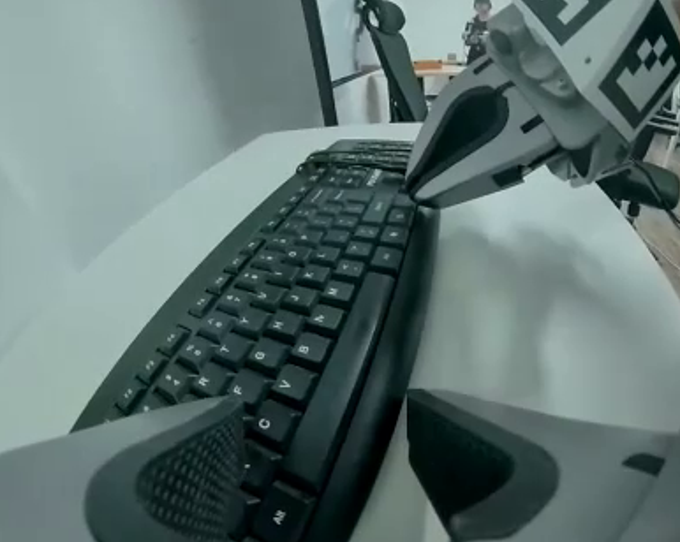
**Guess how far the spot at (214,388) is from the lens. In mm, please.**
96

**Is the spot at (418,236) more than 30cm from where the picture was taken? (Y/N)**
N

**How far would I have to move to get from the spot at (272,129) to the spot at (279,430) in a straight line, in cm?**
106.9

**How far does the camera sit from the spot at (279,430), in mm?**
88

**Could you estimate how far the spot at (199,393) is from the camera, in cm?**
9.5

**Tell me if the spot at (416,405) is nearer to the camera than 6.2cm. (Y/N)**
N

